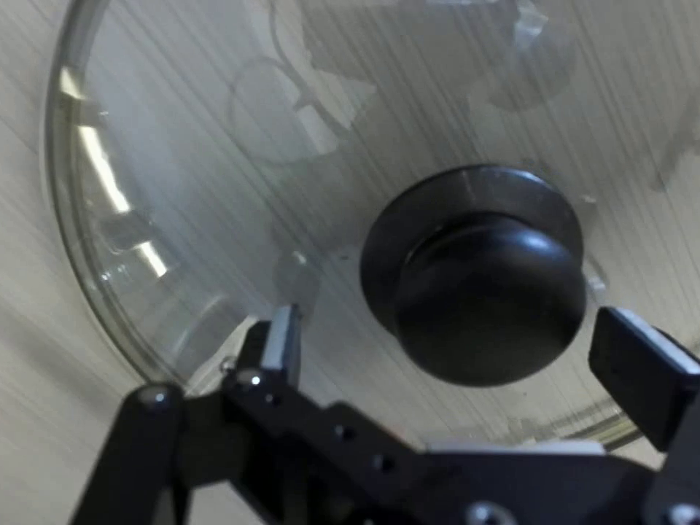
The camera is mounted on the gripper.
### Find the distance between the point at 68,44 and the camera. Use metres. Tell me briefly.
Roughly 0.148 m from the viewpoint.

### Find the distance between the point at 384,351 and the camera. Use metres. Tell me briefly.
Roughly 0.203 m from the viewpoint.

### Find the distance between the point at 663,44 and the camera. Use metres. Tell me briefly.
Roughly 0.149 m from the viewpoint.

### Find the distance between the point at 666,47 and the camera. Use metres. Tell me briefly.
Roughly 0.149 m from the viewpoint.

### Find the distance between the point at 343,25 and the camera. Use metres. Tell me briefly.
Roughly 0.146 m from the viewpoint.

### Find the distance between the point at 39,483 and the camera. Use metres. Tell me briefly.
Roughly 0.239 m from the viewpoint.

